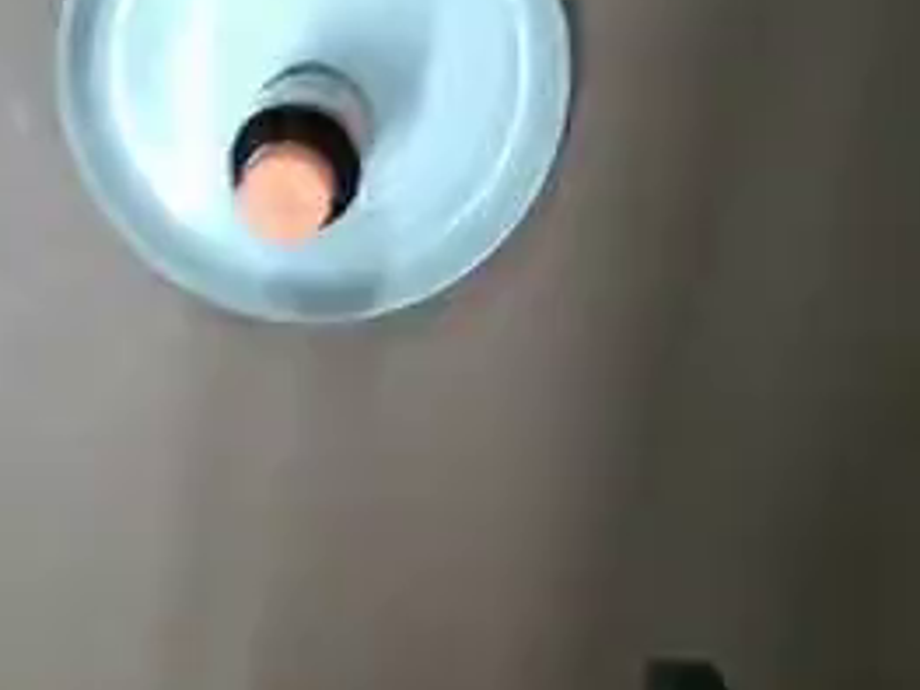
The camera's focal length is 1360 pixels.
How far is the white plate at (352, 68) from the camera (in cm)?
49.6
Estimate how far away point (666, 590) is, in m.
0.568
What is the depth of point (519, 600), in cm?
57.4
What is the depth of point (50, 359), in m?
0.554
